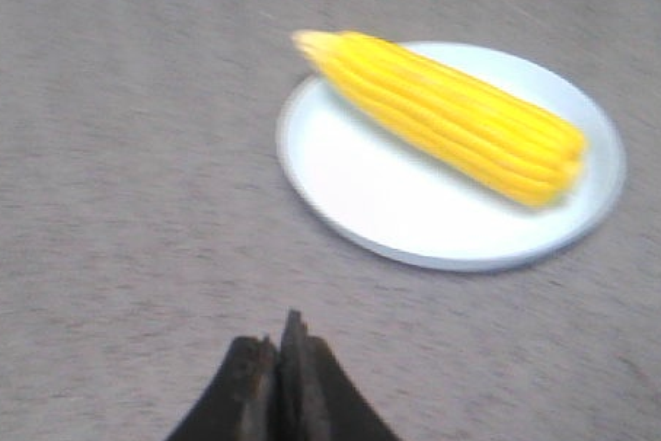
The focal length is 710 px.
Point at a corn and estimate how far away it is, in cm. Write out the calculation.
Location: (489, 134)
Edges: (415, 146), (453, 69)
Apparent size = √((453 - 415)² + (146 - 69)²) = 86 px
True size ≈ 4.6 cm
Depth = focal length × true size / apparent size = 710 × 4.6 / 86 = 38.0 cm
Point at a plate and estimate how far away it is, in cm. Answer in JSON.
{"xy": [389, 197], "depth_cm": 39.2}
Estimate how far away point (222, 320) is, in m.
0.345
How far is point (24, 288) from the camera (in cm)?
36.7
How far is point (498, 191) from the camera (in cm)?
37.5
